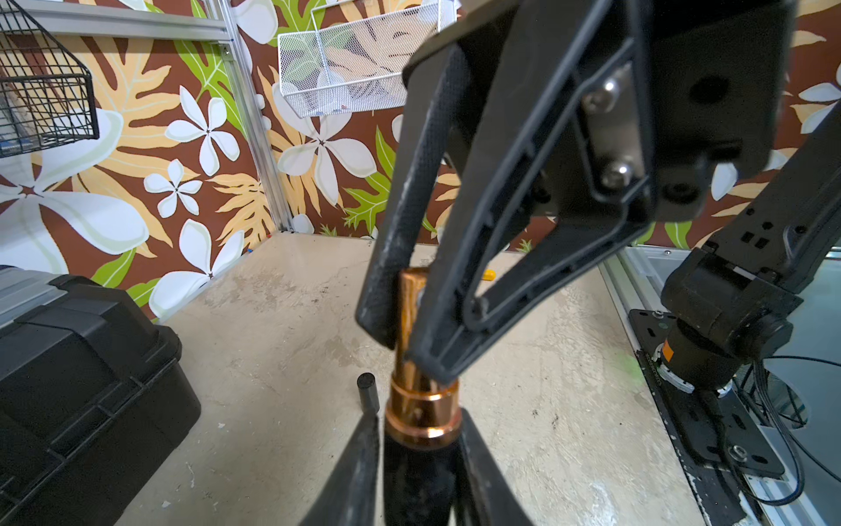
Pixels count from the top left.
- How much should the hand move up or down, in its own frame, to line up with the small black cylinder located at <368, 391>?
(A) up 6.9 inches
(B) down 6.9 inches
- (B) down 6.9 inches
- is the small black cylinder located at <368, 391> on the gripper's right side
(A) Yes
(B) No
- (B) No
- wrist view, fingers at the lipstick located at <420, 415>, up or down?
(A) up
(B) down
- (A) up
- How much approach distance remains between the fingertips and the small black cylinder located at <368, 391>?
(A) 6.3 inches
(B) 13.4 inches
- (A) 6.3 inches
